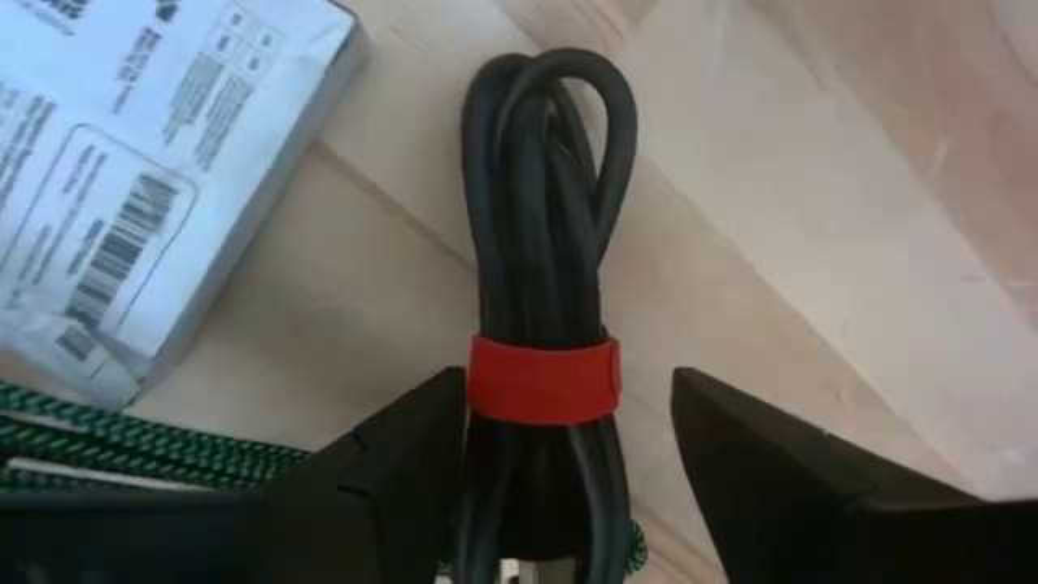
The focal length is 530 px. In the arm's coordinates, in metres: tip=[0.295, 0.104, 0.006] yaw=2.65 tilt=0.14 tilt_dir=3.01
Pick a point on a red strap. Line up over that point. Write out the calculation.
Red strap: at (547, 382)
Spot straight below the gripper: (572, 384)
Error right in the image ≈ -0.007 m
Error up in the image ≈ 0.007 m
Image right, in the arm's axes = (cos(yaw), sin(yaw)) = (cos(2.65), sin(2.65)) = (-0.882, 0.472)
Image up, in the arm's axes = (-sin(yaw), cos(yaw)) = (-0.472, -0.882)
Move = error right * image right + error up * image up = -0.007 * (-0.882, 0.472) + 0.007 * (-0.472, -0.882) = (0.003, -0.009) m
New position = tip + move = (0.295, 0.104) + (0.003, -0.009) = (0.298, 0.095) m
Distance to move = sqrt(0.003^2 + (-0.009)^2) = 0.009 m
Already lined up (within 0.02 m)? 0.009 < 0.02, so yes
